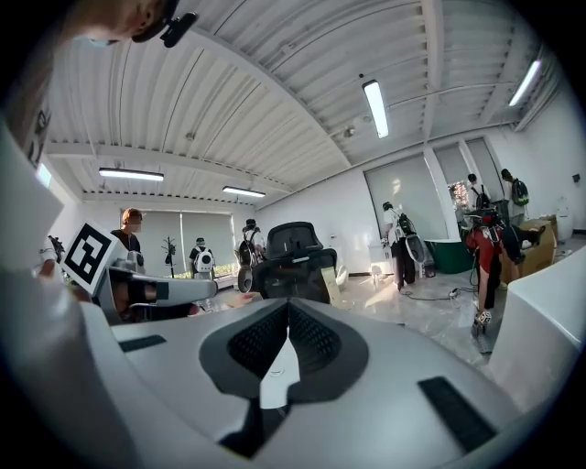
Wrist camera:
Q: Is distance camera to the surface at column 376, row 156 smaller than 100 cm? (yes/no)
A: No.
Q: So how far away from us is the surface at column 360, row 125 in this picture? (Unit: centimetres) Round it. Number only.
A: 166
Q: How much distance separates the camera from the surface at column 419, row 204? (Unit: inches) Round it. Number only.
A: 96
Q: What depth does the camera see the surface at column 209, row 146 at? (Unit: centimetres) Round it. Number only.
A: 191
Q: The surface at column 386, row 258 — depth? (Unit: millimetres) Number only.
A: 2477
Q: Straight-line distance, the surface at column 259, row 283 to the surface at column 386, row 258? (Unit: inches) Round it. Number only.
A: 109
